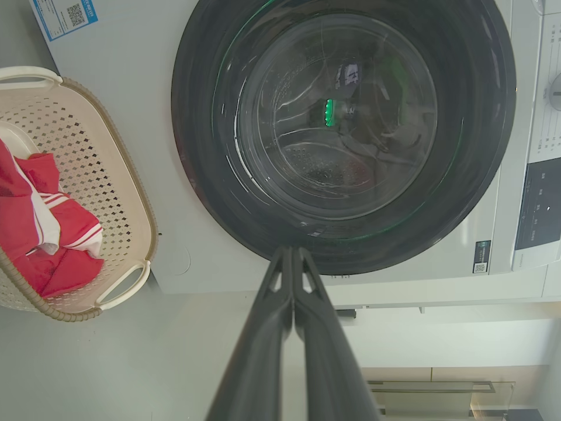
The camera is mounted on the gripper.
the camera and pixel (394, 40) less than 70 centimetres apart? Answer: yes
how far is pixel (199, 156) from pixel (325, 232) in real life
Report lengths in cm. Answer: 22.8 centimetres
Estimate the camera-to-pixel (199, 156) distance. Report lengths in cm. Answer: 42.9 centimetres
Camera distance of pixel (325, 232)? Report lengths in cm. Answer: 46.4 centimetres
